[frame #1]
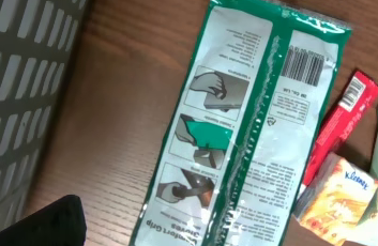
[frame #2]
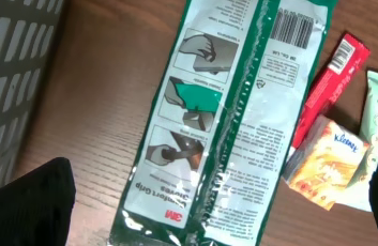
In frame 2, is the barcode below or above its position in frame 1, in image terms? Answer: above
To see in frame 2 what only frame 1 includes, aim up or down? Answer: up
